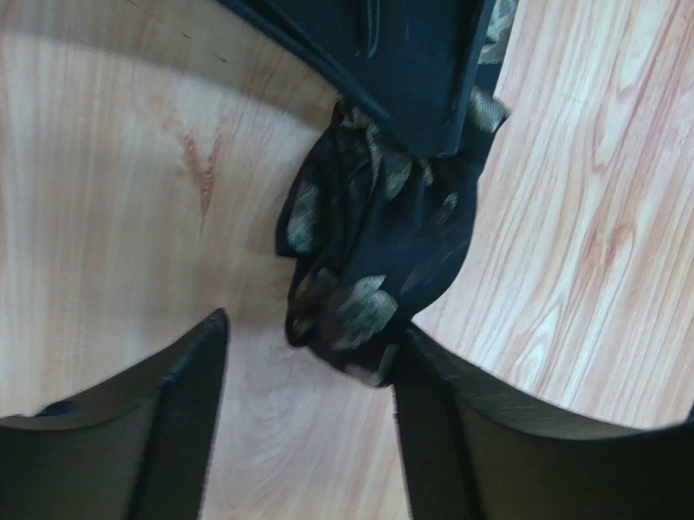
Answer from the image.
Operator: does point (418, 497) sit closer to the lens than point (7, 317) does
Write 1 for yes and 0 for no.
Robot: 1
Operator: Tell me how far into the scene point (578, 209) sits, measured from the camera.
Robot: Approx. 16.6cm
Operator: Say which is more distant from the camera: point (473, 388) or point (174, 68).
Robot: Point (174, 68)
